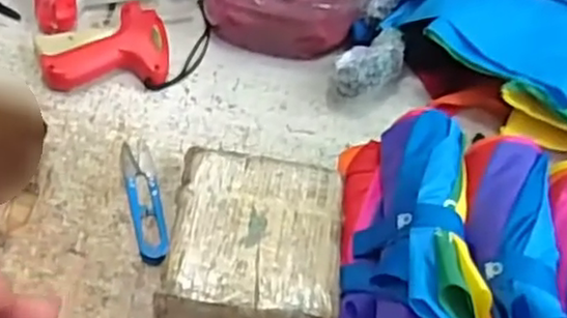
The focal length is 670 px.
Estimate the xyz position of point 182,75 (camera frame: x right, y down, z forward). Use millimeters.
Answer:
(-97, -81, 642)

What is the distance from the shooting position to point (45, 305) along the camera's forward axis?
0.19 m

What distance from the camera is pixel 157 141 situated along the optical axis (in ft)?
1.92

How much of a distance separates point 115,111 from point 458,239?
314 millimetres

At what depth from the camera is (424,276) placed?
413 millimetres

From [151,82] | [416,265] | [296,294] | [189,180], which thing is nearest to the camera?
[416,265]

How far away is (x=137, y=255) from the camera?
0.51 m

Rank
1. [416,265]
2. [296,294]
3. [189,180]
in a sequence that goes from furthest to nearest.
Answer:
[189,180] > [296,294] > [416,265]

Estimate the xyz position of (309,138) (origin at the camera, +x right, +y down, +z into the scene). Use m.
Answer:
(0.023, -0.019, 0.623)

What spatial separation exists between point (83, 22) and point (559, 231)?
1.525ft

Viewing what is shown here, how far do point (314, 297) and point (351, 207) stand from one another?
0.283ft

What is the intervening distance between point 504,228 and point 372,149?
122 mm

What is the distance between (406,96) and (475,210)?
21.3 cm

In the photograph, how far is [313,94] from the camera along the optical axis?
662mm

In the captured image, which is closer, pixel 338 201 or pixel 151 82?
pixel 338 201

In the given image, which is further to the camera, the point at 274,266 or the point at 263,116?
the point at 263,116

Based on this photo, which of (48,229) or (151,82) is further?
(151,82)

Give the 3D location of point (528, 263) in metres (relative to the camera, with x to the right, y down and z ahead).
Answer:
(0.155, 0.066, 0.453)

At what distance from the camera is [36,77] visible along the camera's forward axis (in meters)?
0.60

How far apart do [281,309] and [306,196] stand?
3.76 inches

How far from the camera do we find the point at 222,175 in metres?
0.52

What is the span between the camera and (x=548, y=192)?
1.673 feet

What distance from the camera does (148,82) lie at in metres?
0.62
